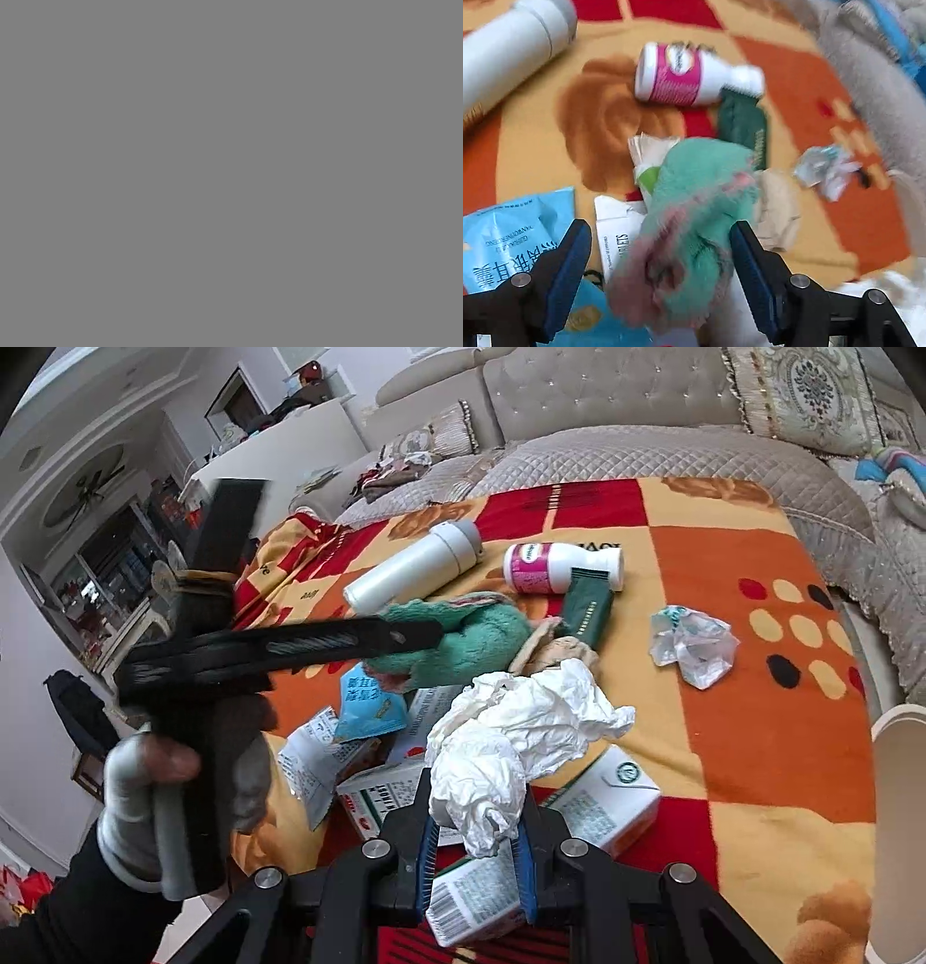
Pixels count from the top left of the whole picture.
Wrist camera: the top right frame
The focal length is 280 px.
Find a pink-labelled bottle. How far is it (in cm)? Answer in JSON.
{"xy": [686, 73], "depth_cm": 20.9}
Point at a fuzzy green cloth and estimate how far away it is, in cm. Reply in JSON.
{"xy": [695, 221], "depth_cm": 9.9}
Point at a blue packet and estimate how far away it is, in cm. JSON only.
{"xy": [514, 226], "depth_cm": 13.5}
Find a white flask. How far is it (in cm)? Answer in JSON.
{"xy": [483, 71], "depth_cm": 16.3}
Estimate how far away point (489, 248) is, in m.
0.125
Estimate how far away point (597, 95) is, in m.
0.232
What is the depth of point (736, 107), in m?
0.218
